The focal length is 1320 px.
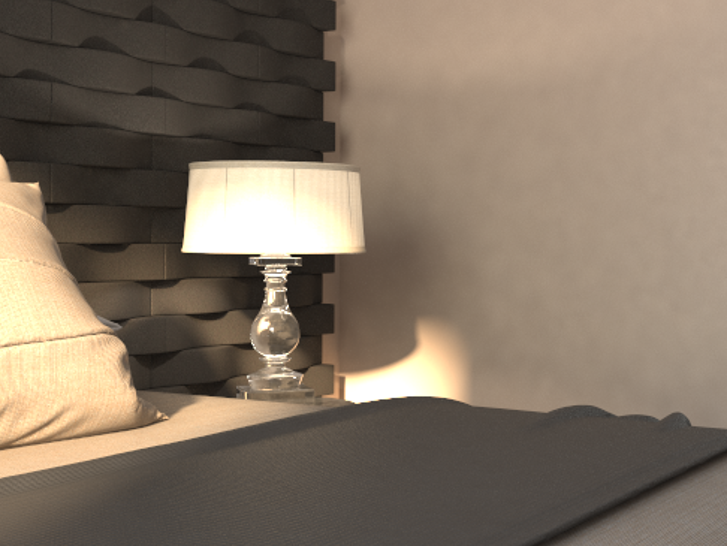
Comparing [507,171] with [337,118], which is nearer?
[507,171]

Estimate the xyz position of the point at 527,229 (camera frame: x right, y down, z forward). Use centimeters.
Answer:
(52, -14, 420)

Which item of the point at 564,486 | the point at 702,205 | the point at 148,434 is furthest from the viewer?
the point at 702,205

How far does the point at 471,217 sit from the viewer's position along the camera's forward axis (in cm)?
432

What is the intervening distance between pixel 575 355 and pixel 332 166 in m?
1.16

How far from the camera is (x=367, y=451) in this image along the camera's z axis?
1.80m

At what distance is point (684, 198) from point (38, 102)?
5.96 feet

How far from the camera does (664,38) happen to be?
12.9 ft

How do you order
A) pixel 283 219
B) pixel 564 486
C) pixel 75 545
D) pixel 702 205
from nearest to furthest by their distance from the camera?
pixel 75 545, pixel 564 486, pixel 283 219, pixel 702 205

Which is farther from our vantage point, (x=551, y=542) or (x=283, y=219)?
(x=283, y=219)

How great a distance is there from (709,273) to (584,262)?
1.38 ft

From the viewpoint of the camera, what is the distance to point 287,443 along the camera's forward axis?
6.11 feet

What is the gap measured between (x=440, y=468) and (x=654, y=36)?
8.51 ft

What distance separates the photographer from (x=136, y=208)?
3713mm

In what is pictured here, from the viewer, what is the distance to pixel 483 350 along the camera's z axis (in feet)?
14.1

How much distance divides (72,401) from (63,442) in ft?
0.22

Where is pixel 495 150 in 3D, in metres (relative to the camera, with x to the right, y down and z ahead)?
(0.43, -0.40, 4.27)

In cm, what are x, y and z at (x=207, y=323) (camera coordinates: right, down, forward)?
(-44, 15, 397)

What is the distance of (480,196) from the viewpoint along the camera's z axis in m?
4.30

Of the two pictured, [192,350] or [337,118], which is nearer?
[192,350]

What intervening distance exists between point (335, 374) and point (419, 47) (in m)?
1.15

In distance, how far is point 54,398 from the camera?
78.7 inches

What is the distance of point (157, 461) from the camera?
1.74 metres
